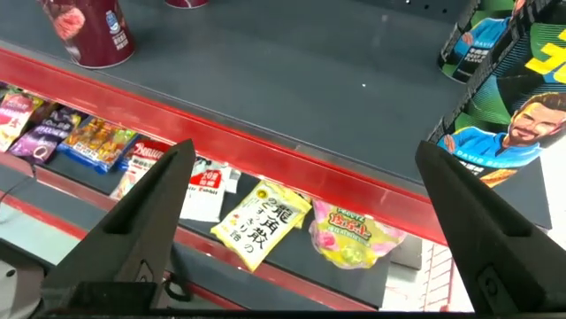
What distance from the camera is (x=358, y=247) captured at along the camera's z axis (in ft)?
1.84

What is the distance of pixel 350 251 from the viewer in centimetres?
57.7

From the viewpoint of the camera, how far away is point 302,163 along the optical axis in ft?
0.84

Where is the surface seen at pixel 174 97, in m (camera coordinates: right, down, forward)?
(-0.106, -0.062, 0.288)

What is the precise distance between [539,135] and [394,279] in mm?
1035

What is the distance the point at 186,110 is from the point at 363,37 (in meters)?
0.24

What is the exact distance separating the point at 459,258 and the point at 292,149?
0.17 meters

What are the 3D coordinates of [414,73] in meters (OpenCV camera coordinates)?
(0.153, -0.099, 0.333)

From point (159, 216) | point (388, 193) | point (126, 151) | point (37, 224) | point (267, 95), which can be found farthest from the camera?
point (37, 224)

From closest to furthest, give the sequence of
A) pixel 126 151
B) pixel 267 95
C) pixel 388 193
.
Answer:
pixel 388 193 < pixel 267 95 < pixel 126 151

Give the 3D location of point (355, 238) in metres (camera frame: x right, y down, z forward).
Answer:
(0.141, 0.150, 0.548)

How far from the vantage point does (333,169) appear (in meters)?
0.25

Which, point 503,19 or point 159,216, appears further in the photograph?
point 503,19

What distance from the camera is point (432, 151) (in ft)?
0.38

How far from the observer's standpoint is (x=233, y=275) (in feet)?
3.24

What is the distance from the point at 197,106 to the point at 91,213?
1.10m

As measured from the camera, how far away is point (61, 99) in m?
0.33

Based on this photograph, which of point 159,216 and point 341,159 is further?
point 341,159

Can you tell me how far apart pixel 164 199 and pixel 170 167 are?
0.55 inches

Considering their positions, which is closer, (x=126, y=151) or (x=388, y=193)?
(x=388, y=193)

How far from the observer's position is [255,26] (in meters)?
0.38

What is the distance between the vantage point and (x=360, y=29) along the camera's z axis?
1.270 feet

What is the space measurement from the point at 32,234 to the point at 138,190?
4.914 feet
